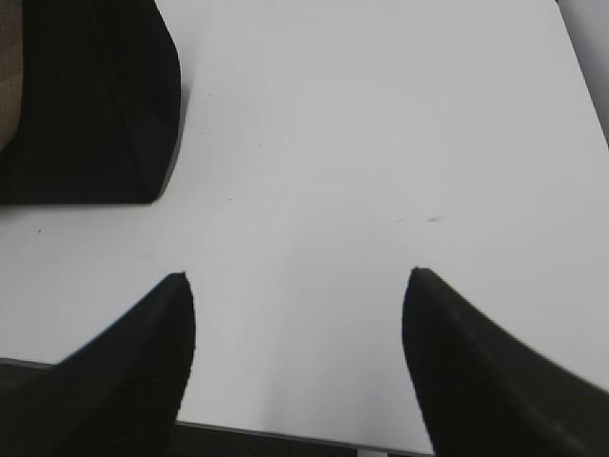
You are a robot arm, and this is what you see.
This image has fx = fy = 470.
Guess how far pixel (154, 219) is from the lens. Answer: about 37.9cm
